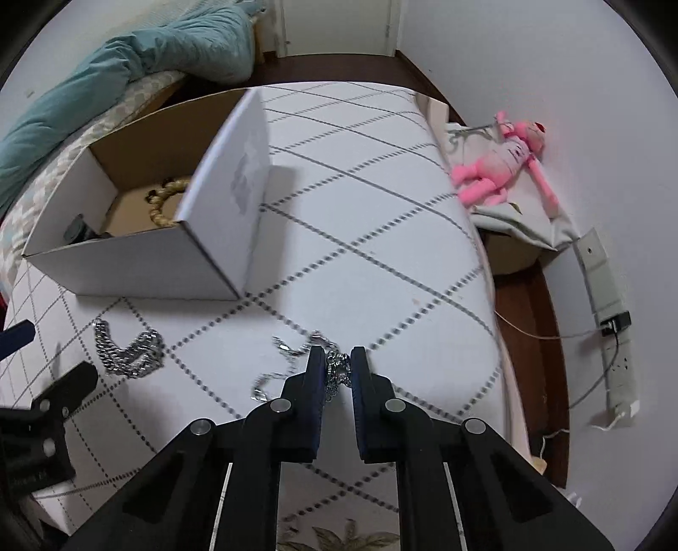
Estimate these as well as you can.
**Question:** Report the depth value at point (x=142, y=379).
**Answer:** Around 11.8 centimetres.

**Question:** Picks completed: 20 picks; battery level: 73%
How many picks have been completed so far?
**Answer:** 20 picks

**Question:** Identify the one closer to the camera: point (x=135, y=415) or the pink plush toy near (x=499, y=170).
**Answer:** Point (x=135, y=415).

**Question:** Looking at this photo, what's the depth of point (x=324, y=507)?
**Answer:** Around 9.5 centimetres.

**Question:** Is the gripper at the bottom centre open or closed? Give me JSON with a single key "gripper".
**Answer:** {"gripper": "mostly closed, with a chain between the fingers"}

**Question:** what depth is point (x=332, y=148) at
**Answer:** Around 19.5 centimetres.

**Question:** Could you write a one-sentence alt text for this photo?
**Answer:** A black gripper holds a silver chain over a white table with a diamond pattern, next to an open cardboard box.

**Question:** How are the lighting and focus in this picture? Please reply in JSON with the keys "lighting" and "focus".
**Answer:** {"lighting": "indoor, fairly even, with soft shadows", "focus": "slightly soft, but objects are recognisable"}

